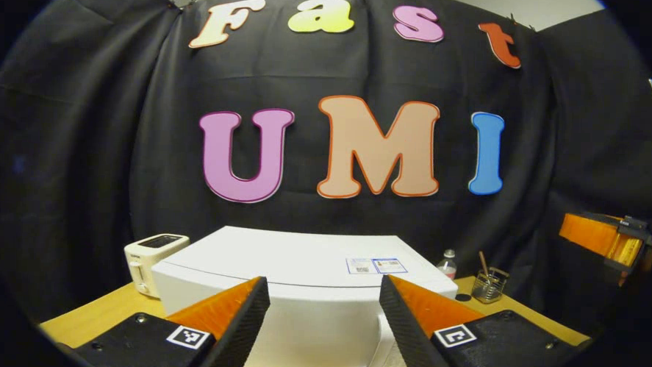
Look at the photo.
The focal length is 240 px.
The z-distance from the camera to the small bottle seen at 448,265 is 0.542 m.
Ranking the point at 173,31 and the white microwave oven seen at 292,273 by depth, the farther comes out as the point at 173,31.
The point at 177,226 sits 0.629 m from the camera.
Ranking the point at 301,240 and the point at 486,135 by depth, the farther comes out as the point at 486,135.
